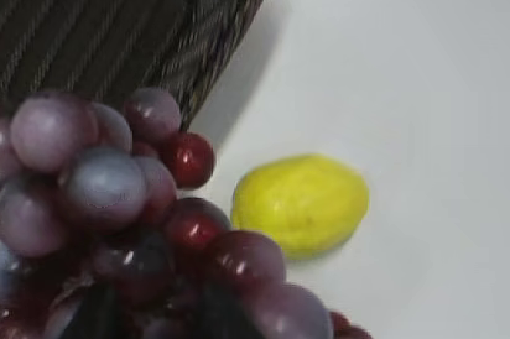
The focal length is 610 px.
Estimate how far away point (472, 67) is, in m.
0.44
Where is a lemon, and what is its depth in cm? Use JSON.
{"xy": [307, 199], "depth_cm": 38.0}
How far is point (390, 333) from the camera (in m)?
0.41
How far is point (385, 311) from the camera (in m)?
0.41
